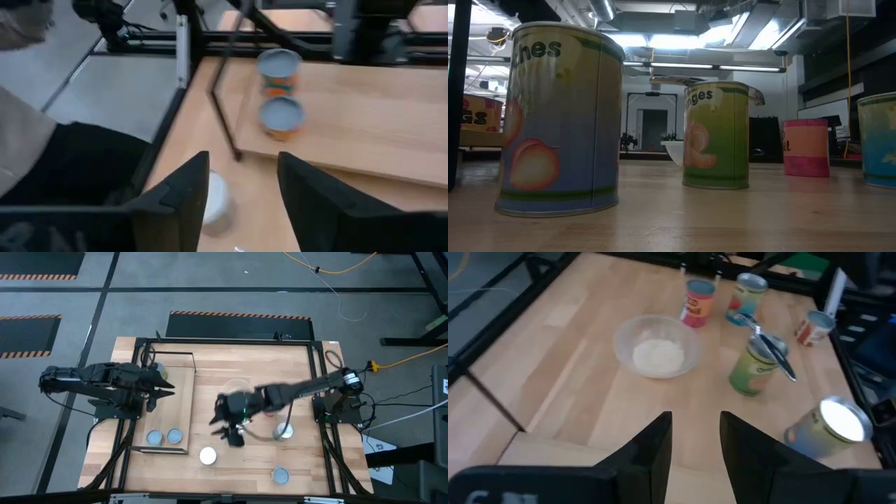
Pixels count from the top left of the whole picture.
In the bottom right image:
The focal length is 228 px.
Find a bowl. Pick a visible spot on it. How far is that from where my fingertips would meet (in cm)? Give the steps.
Where the fingertips would meet: pixel (694, 420), depth ≈ 11.0 cm
Bowl: pixel (656, 344), depth ≈ 45.7 cm
Ahead = object depth - fingertip depth = 45.7 - 11.0 = 34.7 cm
Right of the fingertips ≈ -4.4 cm
Down from the fingertips ≈ -9.1 cm
Straight-line distance = √(ahead² + right² + down²) = √(34.7² + (-4.4)² + (-9.1)²) = 36.1 cm
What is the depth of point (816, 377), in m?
0.479
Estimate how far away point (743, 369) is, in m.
0.390
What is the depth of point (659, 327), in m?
0.463
